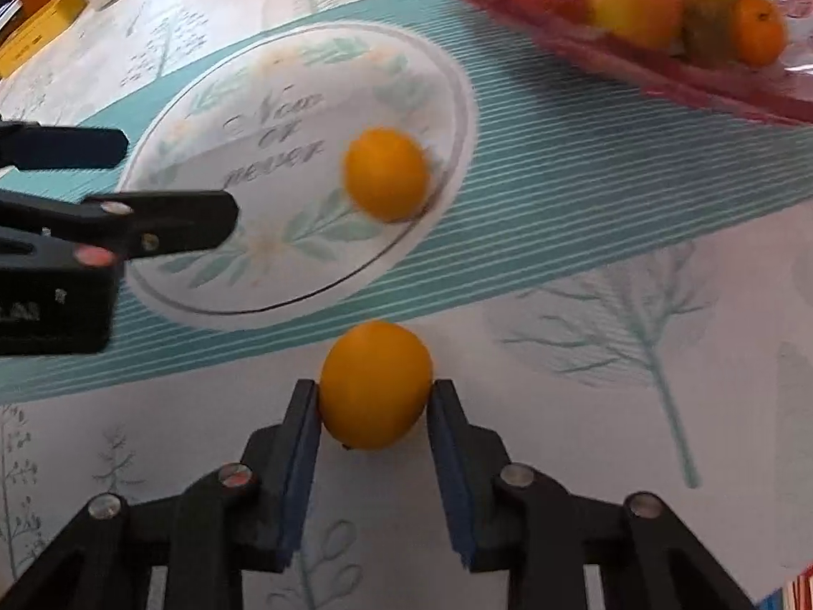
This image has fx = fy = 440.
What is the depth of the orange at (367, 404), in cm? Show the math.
True size ≈ 3.6 cm
Edge pixels: (354, 449), (393, 323)
Apparent size = √((393 − 354)² + (449 − 323)²) = 132 px
Depth = focal length × true size / apparent size = 440 × 3.6 / 132 = 12.0 cm
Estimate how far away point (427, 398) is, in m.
0.119
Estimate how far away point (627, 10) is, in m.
0.134
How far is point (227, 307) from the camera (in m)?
0.171
